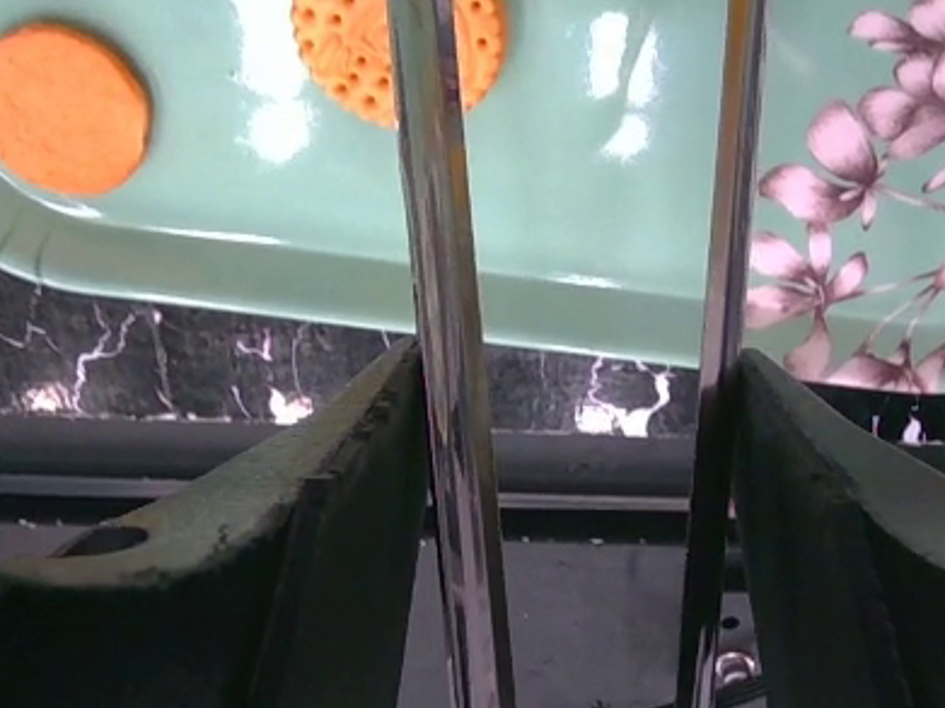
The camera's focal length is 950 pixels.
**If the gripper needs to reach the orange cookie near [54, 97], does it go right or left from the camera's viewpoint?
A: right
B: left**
B: left

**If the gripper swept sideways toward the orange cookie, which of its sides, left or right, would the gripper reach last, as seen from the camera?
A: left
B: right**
A: left

